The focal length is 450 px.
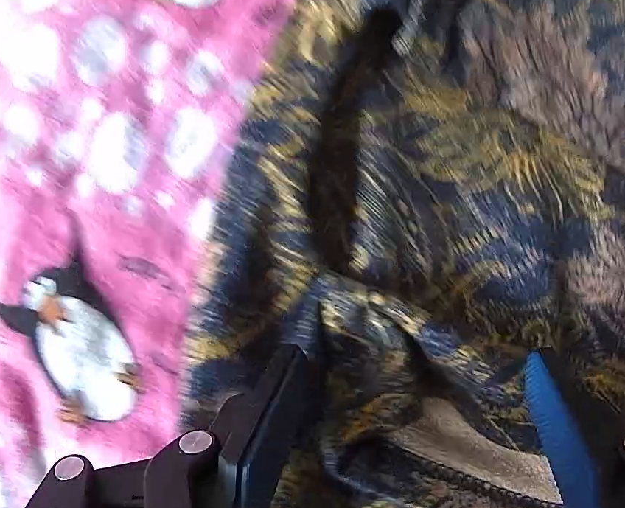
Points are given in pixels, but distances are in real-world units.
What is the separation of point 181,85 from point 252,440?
0.376 ft

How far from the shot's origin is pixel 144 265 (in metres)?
0.136

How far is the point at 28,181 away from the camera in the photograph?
0.410 feet

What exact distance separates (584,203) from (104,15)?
20.2 centimetres

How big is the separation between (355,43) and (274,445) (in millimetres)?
124

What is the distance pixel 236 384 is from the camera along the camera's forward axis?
0.127m

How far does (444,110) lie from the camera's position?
158mm

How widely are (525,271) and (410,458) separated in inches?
3.12

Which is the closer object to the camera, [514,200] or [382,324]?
[382,324]

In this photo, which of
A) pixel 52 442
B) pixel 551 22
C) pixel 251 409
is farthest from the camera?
pixel 551 22

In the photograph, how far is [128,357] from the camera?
130 millimetres

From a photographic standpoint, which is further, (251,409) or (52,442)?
(52,442)

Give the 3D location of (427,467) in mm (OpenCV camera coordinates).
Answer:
(33, 68, 128)

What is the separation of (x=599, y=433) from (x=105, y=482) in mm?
97

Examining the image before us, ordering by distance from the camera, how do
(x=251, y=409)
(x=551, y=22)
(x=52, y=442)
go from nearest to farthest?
(x=251, y=409) → (x=52, y=442) → (x=551, y=22)

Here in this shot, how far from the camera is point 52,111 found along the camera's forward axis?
12.8 cm

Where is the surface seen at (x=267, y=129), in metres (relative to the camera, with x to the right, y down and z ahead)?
(-0.015, -0.039, 0.139)

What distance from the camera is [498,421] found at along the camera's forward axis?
130 mm

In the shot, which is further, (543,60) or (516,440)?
(543,60)

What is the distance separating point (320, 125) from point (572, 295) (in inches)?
4.57

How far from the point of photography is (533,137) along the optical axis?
0.162 m

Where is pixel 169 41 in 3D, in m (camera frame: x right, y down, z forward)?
(-0.054, -0.072, 0.141)

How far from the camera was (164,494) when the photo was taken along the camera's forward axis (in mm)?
68
